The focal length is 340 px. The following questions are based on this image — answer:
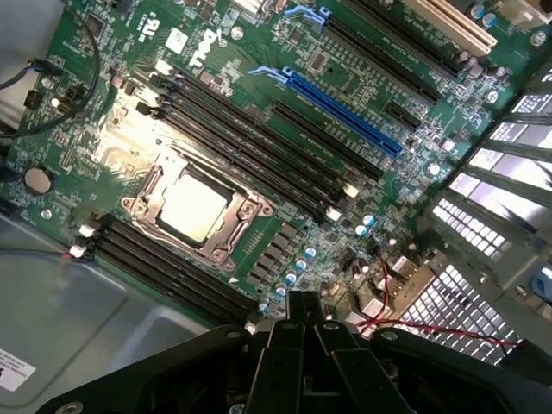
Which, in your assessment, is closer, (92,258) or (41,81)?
(41,81)

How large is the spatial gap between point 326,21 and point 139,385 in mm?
212

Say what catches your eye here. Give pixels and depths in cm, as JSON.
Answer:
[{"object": "cpu", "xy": [194, 210], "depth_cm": 25.4}]

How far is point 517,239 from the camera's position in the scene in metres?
0.155

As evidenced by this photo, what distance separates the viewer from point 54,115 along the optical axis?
247 mm

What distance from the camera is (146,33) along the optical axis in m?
0.227

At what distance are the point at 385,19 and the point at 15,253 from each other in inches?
11.82

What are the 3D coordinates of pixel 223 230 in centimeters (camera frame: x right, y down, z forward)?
(-3.9, 1.5, 25.7)

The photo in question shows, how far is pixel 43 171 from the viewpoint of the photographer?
0.841 ft

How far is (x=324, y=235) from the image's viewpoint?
0.260 metres

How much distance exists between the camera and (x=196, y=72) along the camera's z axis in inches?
9.15

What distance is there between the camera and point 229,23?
222 millimetres

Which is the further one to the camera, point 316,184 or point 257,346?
point 316,184

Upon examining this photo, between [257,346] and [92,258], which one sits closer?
[257,346]

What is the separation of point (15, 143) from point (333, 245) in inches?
10.11

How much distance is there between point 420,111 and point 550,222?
11.2 centimetres

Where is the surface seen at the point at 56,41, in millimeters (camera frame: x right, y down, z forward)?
(-152, -117, 233)

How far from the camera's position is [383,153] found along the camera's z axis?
0.240m
